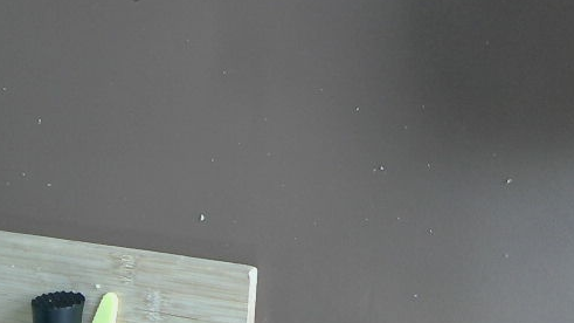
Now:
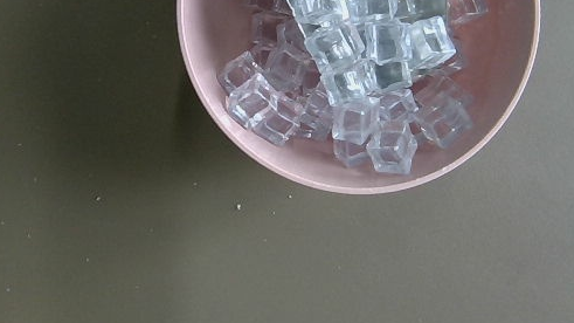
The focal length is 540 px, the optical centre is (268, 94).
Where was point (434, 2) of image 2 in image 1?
out of view
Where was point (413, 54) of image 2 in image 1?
out of view
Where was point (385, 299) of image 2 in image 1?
out of view
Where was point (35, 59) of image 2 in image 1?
[409, 30]
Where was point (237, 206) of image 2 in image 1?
out of view
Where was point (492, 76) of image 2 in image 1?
out of view
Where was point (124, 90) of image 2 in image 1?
[520, 49]
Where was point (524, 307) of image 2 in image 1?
out of view
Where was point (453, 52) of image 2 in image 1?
out of view
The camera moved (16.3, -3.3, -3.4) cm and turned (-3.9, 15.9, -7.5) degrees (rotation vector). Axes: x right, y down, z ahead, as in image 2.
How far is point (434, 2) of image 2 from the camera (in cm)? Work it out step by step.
Match in image 1: out of view, so can't triangulate
Depth ≈ 30.5 cm
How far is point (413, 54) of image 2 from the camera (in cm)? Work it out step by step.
Match in image 1: out of view, so can't triangulate
Depth ≈ 30.0 cm
